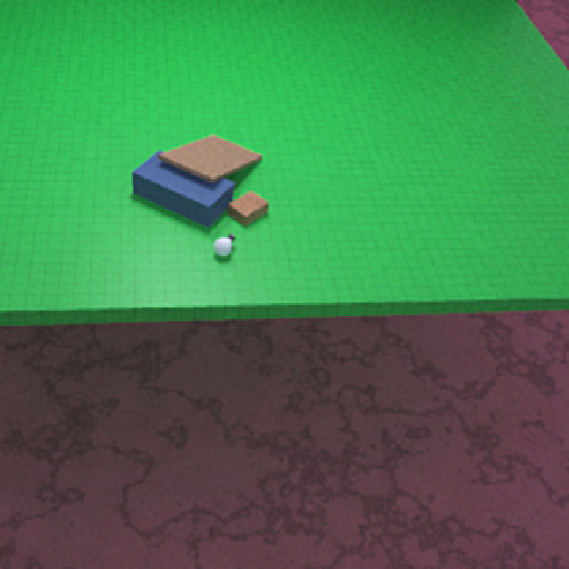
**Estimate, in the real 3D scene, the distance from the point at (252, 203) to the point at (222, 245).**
approx. 4 inches

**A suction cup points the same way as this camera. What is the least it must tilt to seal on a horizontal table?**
approx. 45 degrees

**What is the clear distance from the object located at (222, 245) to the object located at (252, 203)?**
approx. 2 inches

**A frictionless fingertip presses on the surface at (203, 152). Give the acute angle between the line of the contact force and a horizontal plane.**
approx. 72 degrees

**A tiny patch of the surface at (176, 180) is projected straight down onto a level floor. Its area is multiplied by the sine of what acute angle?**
approx. 89 degrees

